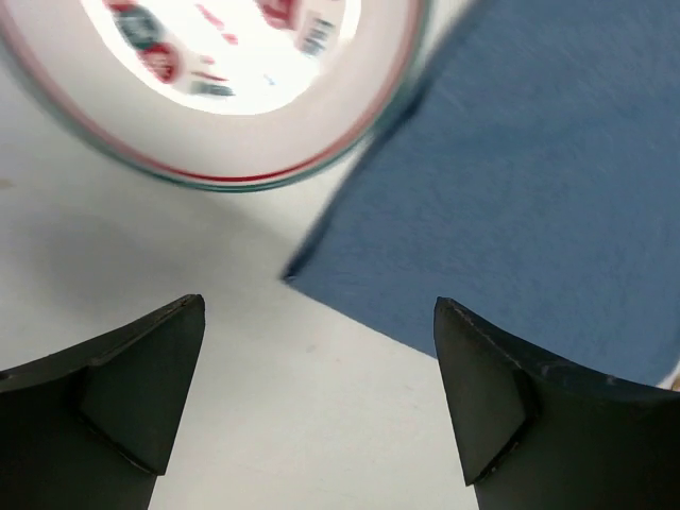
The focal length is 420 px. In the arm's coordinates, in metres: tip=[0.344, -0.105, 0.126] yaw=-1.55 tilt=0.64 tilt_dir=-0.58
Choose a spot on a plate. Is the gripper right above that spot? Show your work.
Plate: at (210, 95)
Spot straight below the gripper: (249, 223)
Offset right in the image ≈ -0.016 m
Offset up in the image ≈ 0.071 m
Image right, in the arm's axes = (cos(yaw), sin(yaw)) = (cos(-1.55), sin(-1.55)) = (0.021, -1.000)
Image up, in the arm's axes = (-sin(yaw), cos(yaw)) = (1.000, 0.021)
Move = offset right × image right + offset up × image up = -0.016 × (0.021, -1.000) + 0.071 × (1.000, 0.021) = (0.071, 0.017) m
Target = tip + move = (0.344, -0.105) + (0.071, 0.017) = (0.415, -0.088) m
Distance to move = √(0.071² + 0.017²) = 0.073 m
Lined up (within 0.02 m)? 0.073 ≥ 0.02, so no
